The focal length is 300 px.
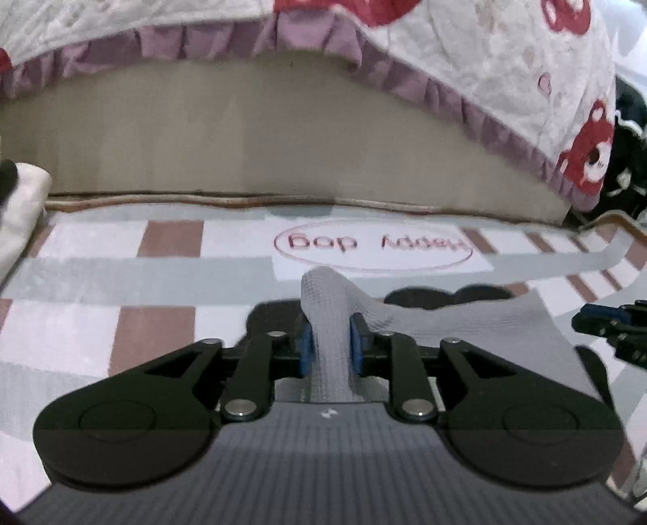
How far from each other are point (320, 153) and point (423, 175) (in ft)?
0.551

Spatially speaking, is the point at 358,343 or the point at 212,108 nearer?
the point at 358,343

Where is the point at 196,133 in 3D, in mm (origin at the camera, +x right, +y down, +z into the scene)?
(-170, -149, 334)

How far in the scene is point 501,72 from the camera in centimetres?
34.3

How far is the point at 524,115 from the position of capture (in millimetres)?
385

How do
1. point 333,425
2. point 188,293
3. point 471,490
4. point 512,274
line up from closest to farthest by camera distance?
point 471,490, point 333,425, point 188,293, point 512,274

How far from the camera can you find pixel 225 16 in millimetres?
247

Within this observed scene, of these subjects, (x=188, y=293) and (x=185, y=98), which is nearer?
(x=188, y=293)

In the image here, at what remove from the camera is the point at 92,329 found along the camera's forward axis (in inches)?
7.22

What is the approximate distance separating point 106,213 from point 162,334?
222 millimetres

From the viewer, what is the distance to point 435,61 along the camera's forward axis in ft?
1.080

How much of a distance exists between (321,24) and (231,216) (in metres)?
0.241

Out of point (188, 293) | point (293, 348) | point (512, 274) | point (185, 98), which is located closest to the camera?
point (293, 348)

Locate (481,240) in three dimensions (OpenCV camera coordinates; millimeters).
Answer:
(239, -18, 440)

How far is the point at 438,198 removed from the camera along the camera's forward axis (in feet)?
1.561

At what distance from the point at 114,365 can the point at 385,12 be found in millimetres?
451

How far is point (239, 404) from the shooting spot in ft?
0.200

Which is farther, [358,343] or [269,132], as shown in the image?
[269,132]

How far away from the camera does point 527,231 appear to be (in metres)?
0.530

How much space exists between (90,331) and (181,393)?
0.200 meters

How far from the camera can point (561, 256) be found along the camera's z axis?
18.72 inches

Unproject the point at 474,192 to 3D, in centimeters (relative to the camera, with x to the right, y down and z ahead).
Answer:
(25.1, -10.4, 48.4)

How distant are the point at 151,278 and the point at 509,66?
544 millimetres
